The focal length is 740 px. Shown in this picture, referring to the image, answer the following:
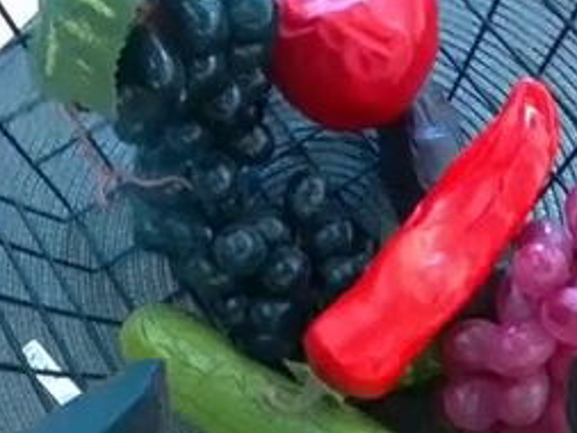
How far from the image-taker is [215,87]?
0.794 ft

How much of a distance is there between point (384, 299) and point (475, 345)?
0.109 ft

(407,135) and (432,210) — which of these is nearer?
(432,210)

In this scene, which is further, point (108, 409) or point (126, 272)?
point (126, 272)

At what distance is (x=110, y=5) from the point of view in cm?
20.6

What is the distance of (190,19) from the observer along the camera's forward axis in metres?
0.222

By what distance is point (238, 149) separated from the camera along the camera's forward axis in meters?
0.262

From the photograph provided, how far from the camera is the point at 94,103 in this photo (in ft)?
0.722

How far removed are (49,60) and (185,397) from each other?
127mm

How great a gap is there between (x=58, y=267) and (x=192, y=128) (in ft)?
0.359

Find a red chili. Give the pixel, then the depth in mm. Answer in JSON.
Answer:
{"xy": [439, 244], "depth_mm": 244}

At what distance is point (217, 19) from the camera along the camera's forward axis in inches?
8.90

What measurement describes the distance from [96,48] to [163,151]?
6.0 centimetres

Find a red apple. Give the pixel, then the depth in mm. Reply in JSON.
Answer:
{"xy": [356, 7], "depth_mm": 249}

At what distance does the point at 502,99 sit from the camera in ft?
1.106

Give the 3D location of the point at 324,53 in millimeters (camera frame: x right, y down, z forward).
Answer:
(12, -54, 250)

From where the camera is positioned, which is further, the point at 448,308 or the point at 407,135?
the point at 407,135

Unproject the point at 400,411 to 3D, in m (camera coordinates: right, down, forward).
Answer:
(0.040, 0.069, 0.257)

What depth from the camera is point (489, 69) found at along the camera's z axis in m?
0.343
